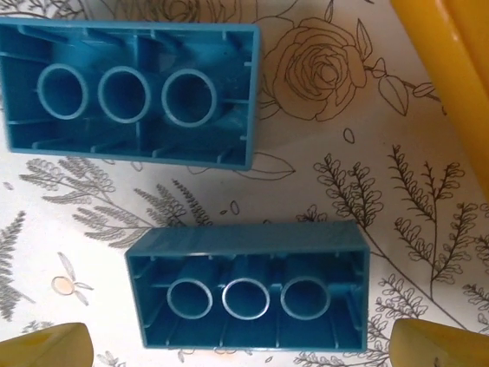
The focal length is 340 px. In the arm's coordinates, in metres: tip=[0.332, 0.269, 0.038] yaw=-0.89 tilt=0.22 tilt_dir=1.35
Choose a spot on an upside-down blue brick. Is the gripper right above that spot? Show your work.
Upside-down blue brick: at (246, 287)
Going straight down, the gripper lands at: (241, 333)
Offset right in the image ~ 0.001 m
Offset up in the image ~ 0.012 m
Image right, in the arm's axes = (cos(yaw), sin(yaw)) = (cos(-0.89), sin(-0.89)) = (0.629, -0.777)
Image up, in the arm's axes = (-sin(yaw), cos(yaw)) = (0.777, 0.629)
Move = offset right * image right + offset up * image up = 0.001 * (0.629, -0.777) + 0.012 * (0.777, 0.629) = (0.010, 0.007) m
Goal = tip + move = (0.332, 0.269) + (0.010, 0.007) = (0.342, 0.276) m
Length of the move = sqrt(0.010**2 + 0.007**2) = 0.012 m
Lined up (within 0.02 m)? 0.012 < 0.02, so yes
